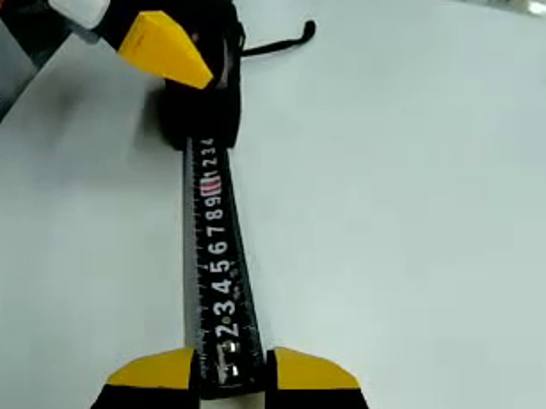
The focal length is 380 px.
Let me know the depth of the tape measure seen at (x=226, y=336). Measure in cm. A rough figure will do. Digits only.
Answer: 12
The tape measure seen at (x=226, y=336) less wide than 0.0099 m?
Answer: no
